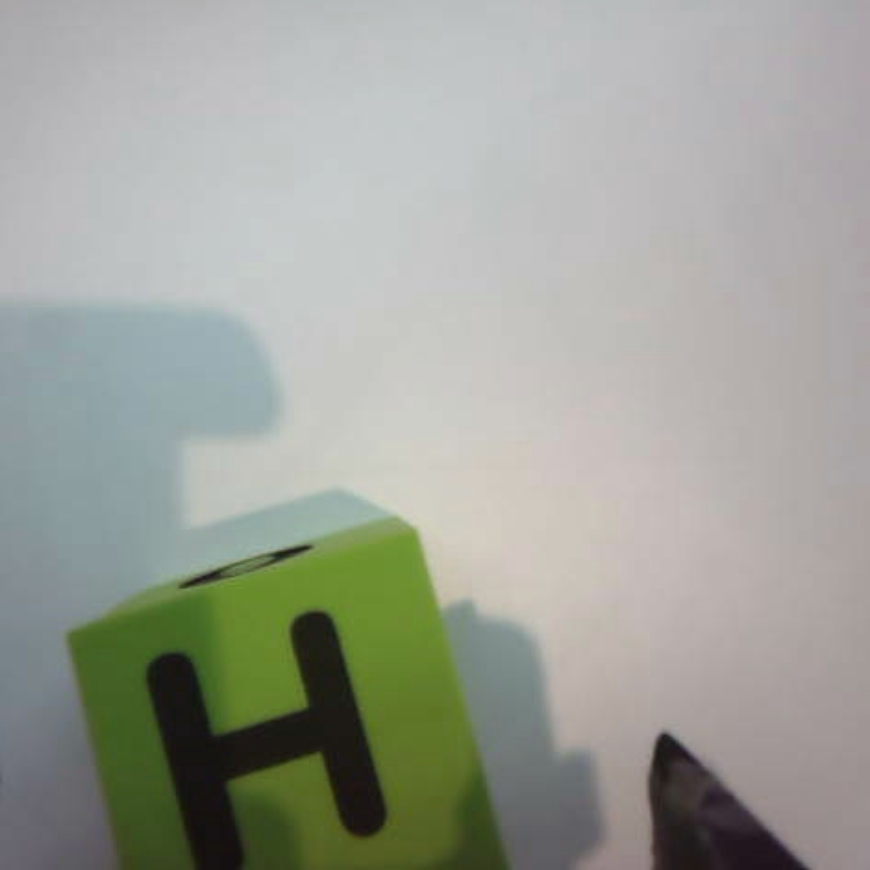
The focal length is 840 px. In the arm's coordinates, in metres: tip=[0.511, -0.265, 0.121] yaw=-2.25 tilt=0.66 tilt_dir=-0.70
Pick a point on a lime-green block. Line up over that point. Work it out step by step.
Lime-green block: at (285, 719)
Spot straight below the gripper: (328, 727)
Error right in the picture ≈ -0.006 m
Error up in the picture ≈ 0.001 m
Picture right, in the arm's axes = (cos(yaw), sin(yaw)) = (cos(-2.25), sin(-2.25)) = (-0.628, -0.778)
Picture up, in the arm's axes = (-sin(yaw), cos(yaw)) = (0.778, -0.628)
Move = error right × picture right + error up × picture up = -0.006 × (-0.628, -0.778) + 0.001 × (0.778, -0.628) = (0.005, 0.004) m
Target = tip + move = (0.511, -0.265) + (0.005, 0.004) = (0.516, -0.261) m
Distance to move = √(0.005² + 0.004²) = 0.006 m
Lined up to begin with (within 0.02 m)? 0.006 < 0.02, so yes
